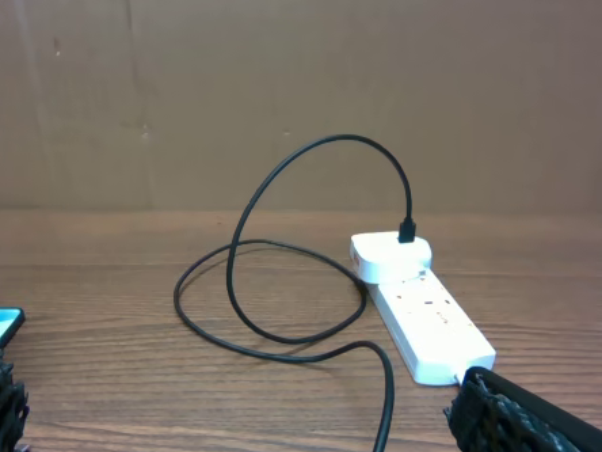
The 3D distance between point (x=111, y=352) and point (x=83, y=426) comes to 7 centimetres.
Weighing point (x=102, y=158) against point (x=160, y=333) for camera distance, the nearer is point (x=160, y=333).
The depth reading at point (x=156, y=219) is 59 centimetres.
